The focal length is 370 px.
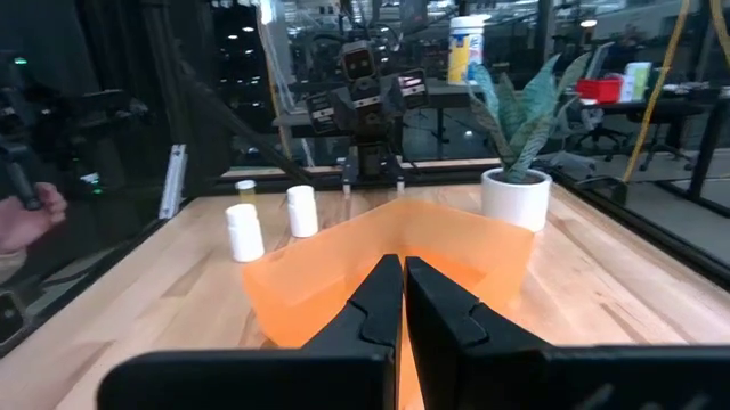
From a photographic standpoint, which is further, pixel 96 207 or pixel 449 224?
pixel 96 207

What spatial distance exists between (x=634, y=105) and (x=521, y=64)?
124.4 centimetres

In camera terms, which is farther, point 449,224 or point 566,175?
point 566,175

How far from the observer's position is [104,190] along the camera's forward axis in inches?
29.37

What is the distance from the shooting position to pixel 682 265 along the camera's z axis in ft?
1.407

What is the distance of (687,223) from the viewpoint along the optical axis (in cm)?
219.1

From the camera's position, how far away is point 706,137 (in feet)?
7.967

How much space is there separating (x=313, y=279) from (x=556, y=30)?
11.727 ft

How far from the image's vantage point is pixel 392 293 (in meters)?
0.079

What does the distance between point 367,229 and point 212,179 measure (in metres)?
0.439

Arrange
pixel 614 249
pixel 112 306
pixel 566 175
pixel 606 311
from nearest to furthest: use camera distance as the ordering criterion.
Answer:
pixel 606 311, pixel 112 306, pixel 614 249, pixel 566 175

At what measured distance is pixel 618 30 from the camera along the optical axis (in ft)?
10.045

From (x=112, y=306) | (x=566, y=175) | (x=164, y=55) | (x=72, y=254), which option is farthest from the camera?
(x=566, y=175)

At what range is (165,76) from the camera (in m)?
0.653

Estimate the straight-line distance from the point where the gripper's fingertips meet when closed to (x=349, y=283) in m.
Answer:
0.331

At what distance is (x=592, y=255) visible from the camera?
0.461 meters

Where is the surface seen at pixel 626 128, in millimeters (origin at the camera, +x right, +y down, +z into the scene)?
(2181, -659, 3118)

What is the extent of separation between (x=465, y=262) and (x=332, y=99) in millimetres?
306

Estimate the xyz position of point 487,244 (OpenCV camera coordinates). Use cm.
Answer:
(13.5, 4.5, 42.7)

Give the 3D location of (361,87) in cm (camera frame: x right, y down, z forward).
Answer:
(-1.4, -18.1, 56.6)

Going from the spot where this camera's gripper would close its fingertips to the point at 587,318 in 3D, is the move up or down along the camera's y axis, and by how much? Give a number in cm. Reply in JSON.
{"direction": "down", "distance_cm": 9.1}

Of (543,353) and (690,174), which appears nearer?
(543,353)

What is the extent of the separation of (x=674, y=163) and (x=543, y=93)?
11.581 ft

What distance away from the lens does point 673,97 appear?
228.7 centimetres

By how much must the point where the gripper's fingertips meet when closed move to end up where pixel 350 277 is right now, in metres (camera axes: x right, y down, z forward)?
(-0.034, 0.066, 0.328)

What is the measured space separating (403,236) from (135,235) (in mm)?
425

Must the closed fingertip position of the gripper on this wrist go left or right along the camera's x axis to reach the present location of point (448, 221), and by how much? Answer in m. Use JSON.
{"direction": "right", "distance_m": 0.086}
